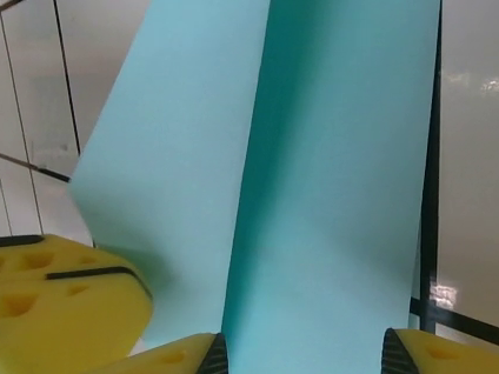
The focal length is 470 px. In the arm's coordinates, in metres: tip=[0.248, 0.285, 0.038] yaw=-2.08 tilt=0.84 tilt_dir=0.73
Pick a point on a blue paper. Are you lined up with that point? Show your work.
Blue paper: at (155, 185)
Going straight down, the gripper lands at: (383, 310)
Gap right in the picture ≈ -0.053 m
Gap up in the picture ≈ 0.028 m
Picture right, in the arm's axes = (cos(yaw), sin(yaw)) = (cos(-2.08), sin(-2.08)) = (-0.487, -0.873)
Picture up, in the arm's axes = (-sin(yaw), cos(yaw)) = (0.873, -0.487)
Move = gap right × picture right + gap up × picture up = -0.053 × (-0.487, -0.873) + 0.028 × (0.873, -0.487) = (0.050, 0.033) m
New position = tip + move = (0.248, 0.285) + (0.050, 0.033) = (0.298, 0.318) m
Distance to move = √(0.050² + 0.033²) = 0.060 m
Lined up (within 0.02 m)? 0.060 ≥ 0.02, so no
